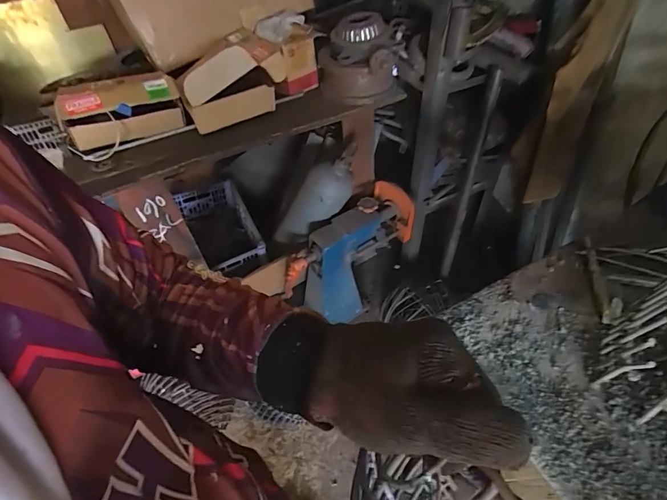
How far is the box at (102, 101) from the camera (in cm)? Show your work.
Endpoints: (58, 120), (179, 94)
Physical size ≈ 31.1 cm
Size in pixels = √((179 − 58)² + (120 − 94)²) = 124 px
Focal length ≈ 390 px
Distance from the camera = focal length × physical size / size in pixels = 390 × 31.1 / 124 = 97.8 cm
